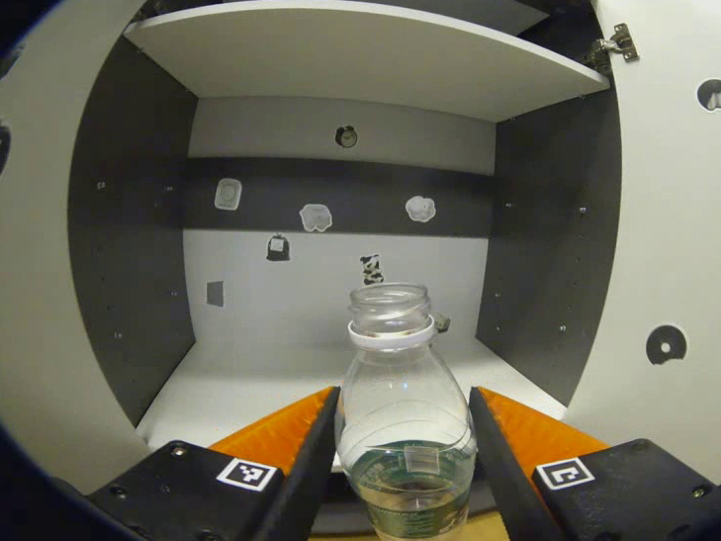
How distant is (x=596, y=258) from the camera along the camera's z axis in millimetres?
259

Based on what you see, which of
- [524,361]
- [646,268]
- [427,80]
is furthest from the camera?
[524,361]

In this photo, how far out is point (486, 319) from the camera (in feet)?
1.591

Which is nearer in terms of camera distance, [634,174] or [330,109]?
[634,174]

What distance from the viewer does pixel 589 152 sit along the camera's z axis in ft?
0.850

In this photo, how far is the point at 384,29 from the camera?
0.669 ft

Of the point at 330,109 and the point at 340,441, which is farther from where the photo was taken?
the point at 330,109

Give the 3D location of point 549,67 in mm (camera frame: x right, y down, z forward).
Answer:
(185, -237, 217)

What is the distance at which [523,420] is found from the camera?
10.0 centimetres

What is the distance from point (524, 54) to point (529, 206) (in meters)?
0.235

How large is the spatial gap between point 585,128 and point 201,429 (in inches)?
22.25

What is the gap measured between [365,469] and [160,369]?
342 millimetres

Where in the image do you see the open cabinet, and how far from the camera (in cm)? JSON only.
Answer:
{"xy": [359, 59], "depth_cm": 27.6}

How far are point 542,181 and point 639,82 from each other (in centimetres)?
20.7

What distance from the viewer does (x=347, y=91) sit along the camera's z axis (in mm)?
381

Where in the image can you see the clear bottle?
[405,427]

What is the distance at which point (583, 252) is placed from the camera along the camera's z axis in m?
0.281

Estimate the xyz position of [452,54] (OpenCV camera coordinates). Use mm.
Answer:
(84, -248, 240)

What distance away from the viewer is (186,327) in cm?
43.7
